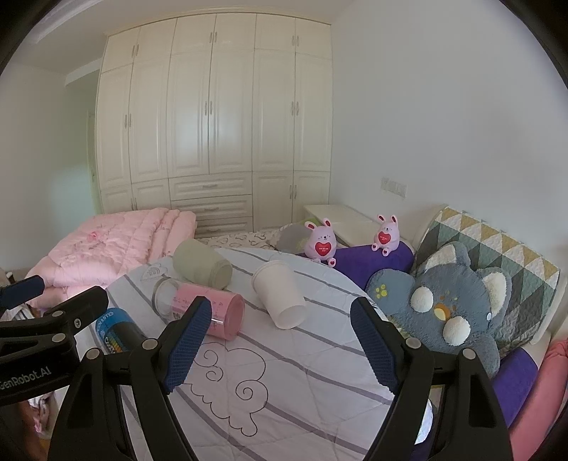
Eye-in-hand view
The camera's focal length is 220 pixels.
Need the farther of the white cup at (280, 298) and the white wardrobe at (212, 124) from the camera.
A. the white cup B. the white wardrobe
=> B
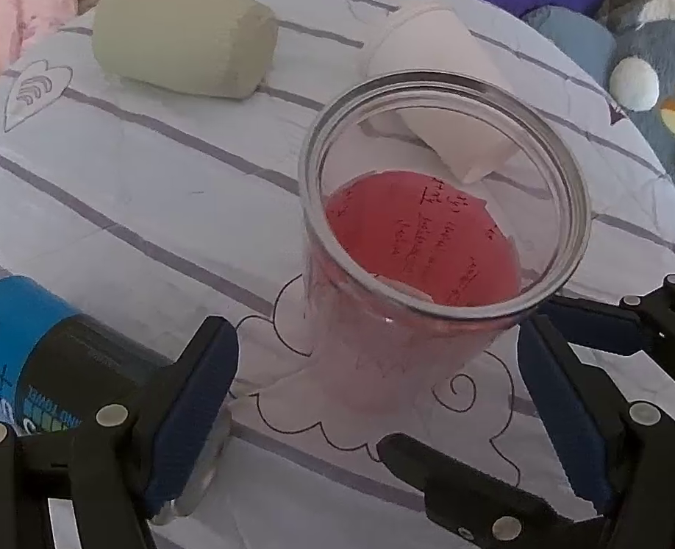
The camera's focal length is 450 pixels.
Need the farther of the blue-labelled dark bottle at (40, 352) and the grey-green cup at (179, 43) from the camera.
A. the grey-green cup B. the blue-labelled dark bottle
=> A
